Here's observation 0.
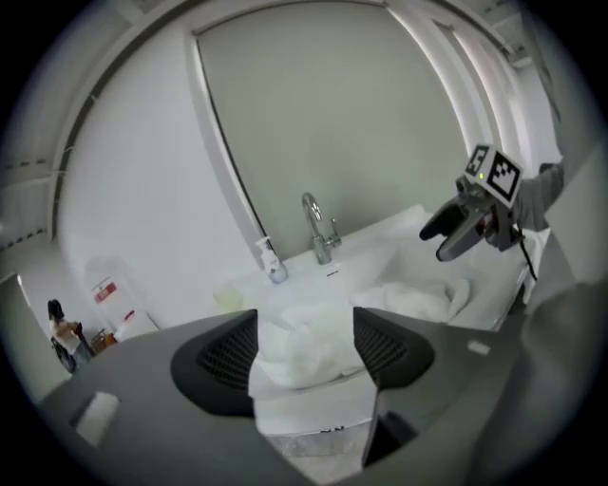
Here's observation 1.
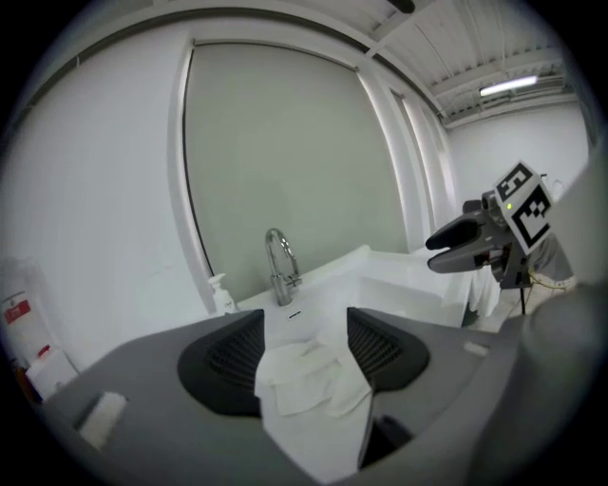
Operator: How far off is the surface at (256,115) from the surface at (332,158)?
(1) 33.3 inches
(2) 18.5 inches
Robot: 2
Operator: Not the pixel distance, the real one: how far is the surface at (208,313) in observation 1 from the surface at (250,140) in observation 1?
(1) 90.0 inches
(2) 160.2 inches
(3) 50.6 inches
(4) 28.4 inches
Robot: 4
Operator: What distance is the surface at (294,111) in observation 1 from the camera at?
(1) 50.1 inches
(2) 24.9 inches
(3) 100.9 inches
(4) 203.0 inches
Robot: 2
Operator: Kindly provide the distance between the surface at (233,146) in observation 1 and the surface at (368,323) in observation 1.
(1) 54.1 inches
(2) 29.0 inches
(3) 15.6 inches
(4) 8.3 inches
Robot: 2
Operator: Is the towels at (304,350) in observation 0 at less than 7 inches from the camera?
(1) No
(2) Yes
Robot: 1
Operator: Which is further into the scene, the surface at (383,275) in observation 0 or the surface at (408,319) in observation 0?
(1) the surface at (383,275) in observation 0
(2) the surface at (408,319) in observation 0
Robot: 1
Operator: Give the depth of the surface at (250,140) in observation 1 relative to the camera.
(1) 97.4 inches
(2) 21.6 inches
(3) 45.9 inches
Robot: 2
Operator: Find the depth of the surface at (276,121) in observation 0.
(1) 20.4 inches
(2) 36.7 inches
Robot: 1
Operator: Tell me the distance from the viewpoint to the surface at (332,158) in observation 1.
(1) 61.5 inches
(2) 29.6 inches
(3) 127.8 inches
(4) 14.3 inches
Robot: 2
